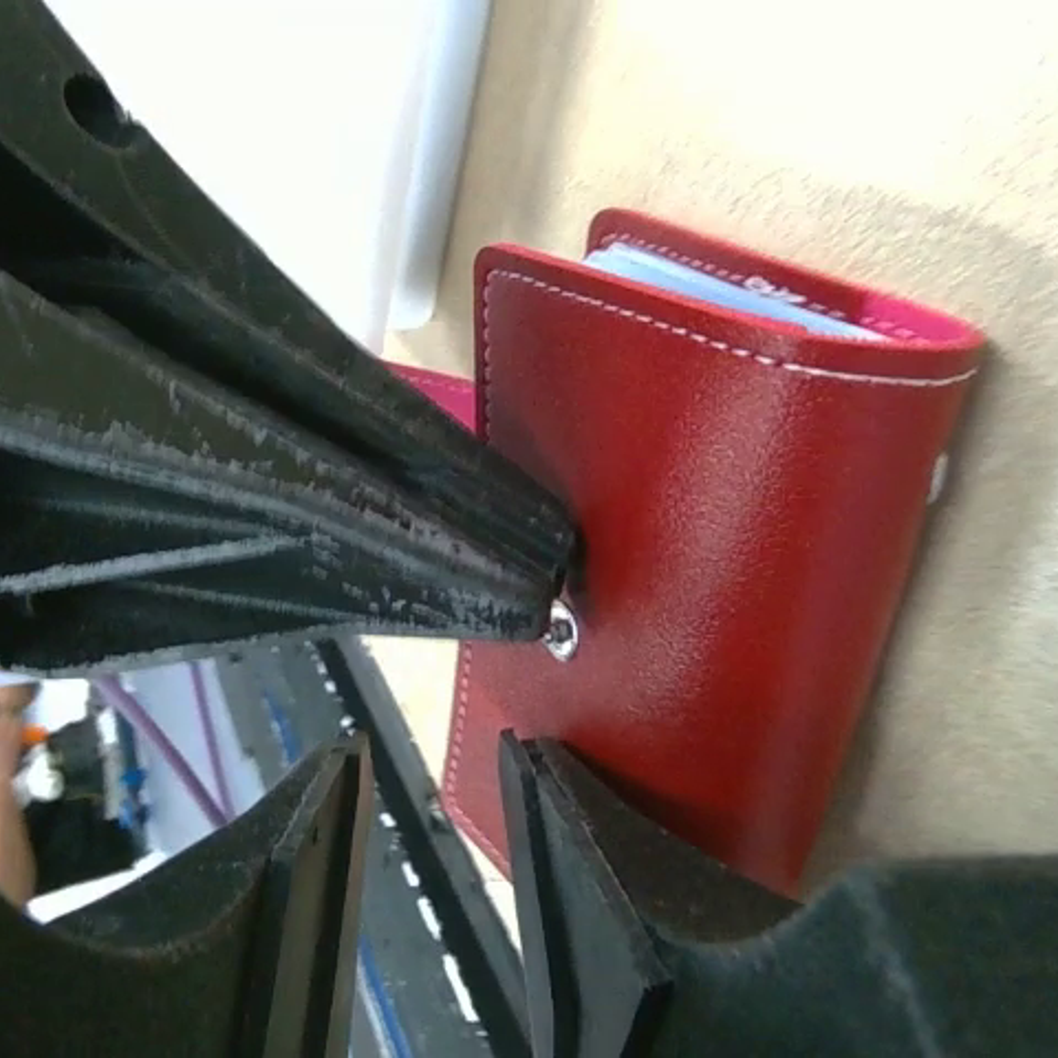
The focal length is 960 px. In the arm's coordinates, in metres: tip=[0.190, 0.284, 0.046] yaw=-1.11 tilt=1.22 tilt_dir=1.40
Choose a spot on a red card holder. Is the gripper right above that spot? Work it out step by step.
Red card holder: pixel (730, 435)
Where the gripper would land: (495, 765)
Offset right in the picture ~ 0.044 m
Offset up in the picture ~ 0.052 m
Picture right, in the arm's axes = (cos(yaw), sin(yaw)) = (cos(-1.11), sin(-1.11)) = (0.445, -0.896)
Picture up, in the arm's axes = (-sin(yaw), cos(yaw)) = (0.896, 0.445)
Move = offset right * picture right + offset up * picture up = 0.044 * (0.445, -0.896) + 0.052 * (0.896, 0.445) = (0.066, -0.016) m
New position = tip + move = (0.190, 0.284) + (0.066, -0.016) = (0.256, 0.268) m
Distance to move = sqrt(0.066**2 + (-0.016)**2) = 0.068 m
Lined up (within 0.02 m)? 0.068 >= 0.02, so no
